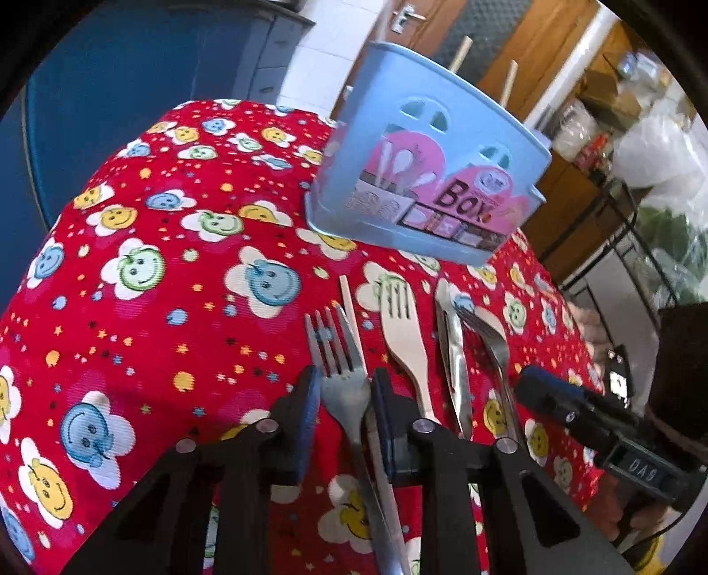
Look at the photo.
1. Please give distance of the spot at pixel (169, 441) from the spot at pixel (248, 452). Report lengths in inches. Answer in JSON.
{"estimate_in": 1.9}
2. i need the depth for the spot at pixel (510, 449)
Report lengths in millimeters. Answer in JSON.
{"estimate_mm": 61}
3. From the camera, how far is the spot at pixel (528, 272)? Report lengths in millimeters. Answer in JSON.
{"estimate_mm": 323}
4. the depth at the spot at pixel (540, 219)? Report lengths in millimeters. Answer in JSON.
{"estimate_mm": 828}
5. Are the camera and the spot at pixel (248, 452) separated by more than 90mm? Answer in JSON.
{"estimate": false}
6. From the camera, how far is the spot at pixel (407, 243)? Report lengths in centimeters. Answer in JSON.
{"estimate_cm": 20.5}
